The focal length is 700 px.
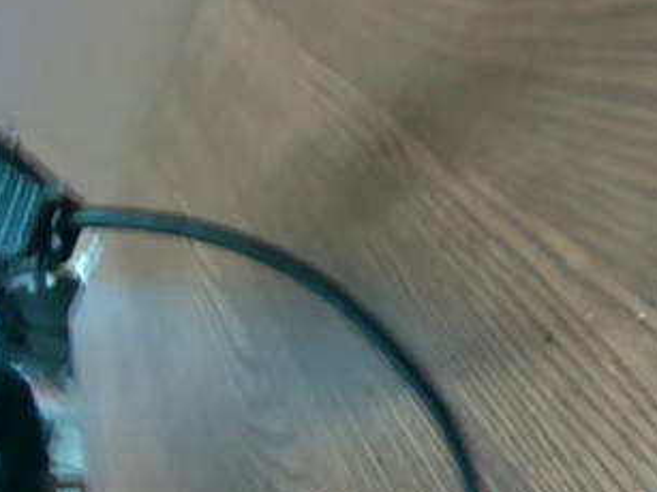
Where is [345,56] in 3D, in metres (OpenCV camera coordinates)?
(0.012, -0.114, 0.429)

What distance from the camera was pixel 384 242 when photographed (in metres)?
0.34

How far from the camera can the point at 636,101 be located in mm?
227

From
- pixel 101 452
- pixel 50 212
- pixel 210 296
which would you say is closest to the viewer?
pixel 50 212

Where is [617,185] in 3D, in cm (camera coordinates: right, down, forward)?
(9.7, -2.1, 22.4)

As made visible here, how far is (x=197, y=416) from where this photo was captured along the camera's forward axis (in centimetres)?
46.7

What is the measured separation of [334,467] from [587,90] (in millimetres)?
195

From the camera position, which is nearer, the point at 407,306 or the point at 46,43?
the point at 407,306

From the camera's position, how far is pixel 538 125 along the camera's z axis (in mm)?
266

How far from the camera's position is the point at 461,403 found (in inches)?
10.16

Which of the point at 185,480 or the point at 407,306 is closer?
the point at 407,306

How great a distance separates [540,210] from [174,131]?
51.2 cm

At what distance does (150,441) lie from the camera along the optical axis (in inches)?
20.71

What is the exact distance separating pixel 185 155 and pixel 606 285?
19.57 inches

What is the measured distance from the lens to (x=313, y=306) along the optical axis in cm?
37.5

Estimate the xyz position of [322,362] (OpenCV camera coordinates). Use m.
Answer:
(-0.002, 0.059, 0.350)

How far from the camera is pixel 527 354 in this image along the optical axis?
0.24m

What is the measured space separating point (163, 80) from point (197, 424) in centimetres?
46.1

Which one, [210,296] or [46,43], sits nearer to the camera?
[210,296]

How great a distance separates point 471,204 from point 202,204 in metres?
0.33

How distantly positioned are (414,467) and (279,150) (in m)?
0.26

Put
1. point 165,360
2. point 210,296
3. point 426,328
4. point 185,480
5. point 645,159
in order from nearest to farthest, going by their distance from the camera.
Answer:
point 645,159
point 426,328
point 185,480
point 210,296
point 165,360

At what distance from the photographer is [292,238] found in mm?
421
